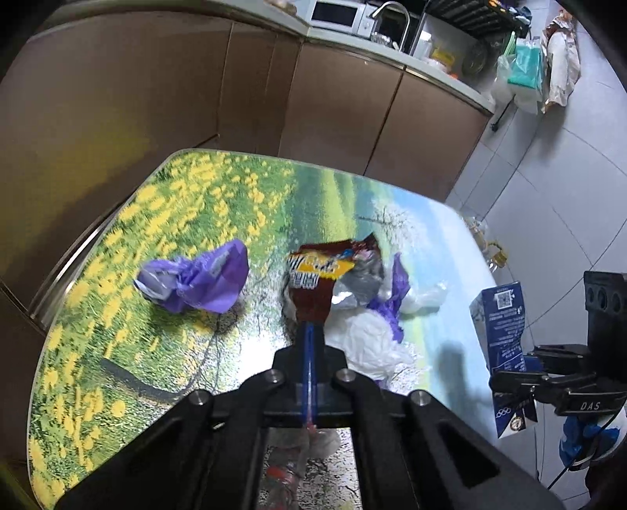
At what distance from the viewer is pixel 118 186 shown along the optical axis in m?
0.273

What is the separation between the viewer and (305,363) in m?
0.090

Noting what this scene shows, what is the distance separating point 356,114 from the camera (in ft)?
2.978

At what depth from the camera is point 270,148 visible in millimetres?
994

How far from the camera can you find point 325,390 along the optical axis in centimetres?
7.5

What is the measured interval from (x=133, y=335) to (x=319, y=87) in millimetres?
1100

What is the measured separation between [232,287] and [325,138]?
3.460ft

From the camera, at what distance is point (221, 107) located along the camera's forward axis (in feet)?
1.545

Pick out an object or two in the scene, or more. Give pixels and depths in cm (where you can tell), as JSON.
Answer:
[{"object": "floor", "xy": [548, 188]}, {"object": "dark red snack wrapper", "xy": [319, 275], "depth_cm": 16.5}, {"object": "crumpled purple bag", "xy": [196, 280], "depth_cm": 15.9}, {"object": "cabinets", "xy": [234, 86], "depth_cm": 47.2}]

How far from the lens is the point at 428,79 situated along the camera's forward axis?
699mm

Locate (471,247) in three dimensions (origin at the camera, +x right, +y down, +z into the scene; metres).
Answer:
(0.293, -0.030, 0.367)

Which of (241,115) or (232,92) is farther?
(241,115)

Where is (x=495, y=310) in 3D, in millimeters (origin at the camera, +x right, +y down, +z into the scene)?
(146, 36, 146)

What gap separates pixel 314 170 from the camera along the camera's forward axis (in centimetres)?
39.5

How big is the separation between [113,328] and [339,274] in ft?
0.663

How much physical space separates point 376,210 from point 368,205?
0.014 meters

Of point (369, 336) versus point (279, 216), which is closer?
point (369, 336)

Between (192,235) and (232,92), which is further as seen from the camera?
(232,92)
